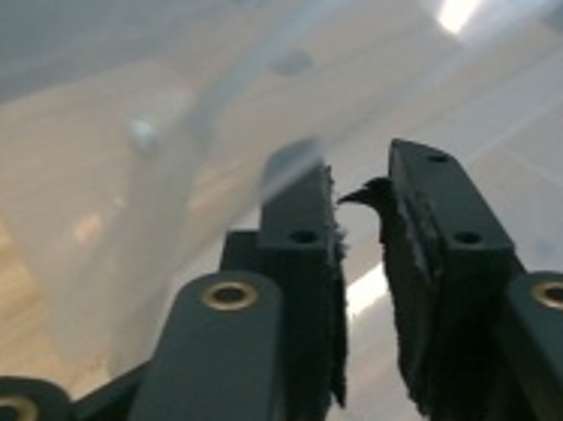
The surface at (x=519, y=320) nearer to the lens than the surface at (x=531, y=254)? -> yes
What's the z-distance of the surface at (x=320, y=284) from the camera? Round it. Tell me briefly. -> Close to 8 cm.
Compare the surface at (x=552, y=242) with the surface at (x=245, y=257): which one is closer to the camera? Tell me briefly. -> Going with the surface at (x=245, y=257).
how far the surface at (x=31, y=332) from the surface at (x=531, y=254)
Round it. Tell me briefly. -> They're about 27 cm apart.
